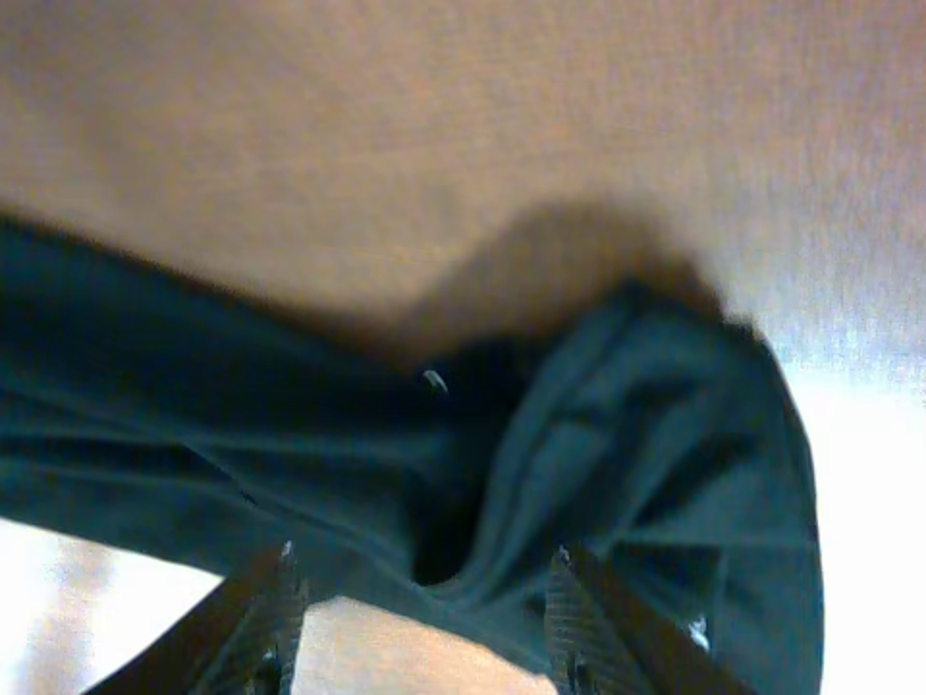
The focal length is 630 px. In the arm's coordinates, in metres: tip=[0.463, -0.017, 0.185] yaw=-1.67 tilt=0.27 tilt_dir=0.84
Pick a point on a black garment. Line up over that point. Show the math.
Black garment: at (53, 389)
Going straight down, the gripper lands at: (520, 313)
Gap right in the image ≈ -0.229 m
Gap up in the image ≈ -0.045 m
Image right, in the arm's axes = (cos(yaw), sin(yaw)) = (cos(-1.67), sin(-1.67)) = (-0.099, -0.995)
Image up, in the arm's axes = (-sin(yaw), cos(yaw)) = (0.995, -0.099)
Move = gap right · image right + gap up · image up = -0.229 · (-0.099, -0.995) + (-0.045) · (0.995, -0.099) = (-0.022, 0.232) m
New position = tip + move = (0.463, -0.017) + (-0.022, 0.232) = (0.441, 0.215) m
Length of the move = √((-0.022)² + 0.232²) = 0.233 m
Lined up before the move (within 0.02 m)? 0.233 ≥ 0.02, so no
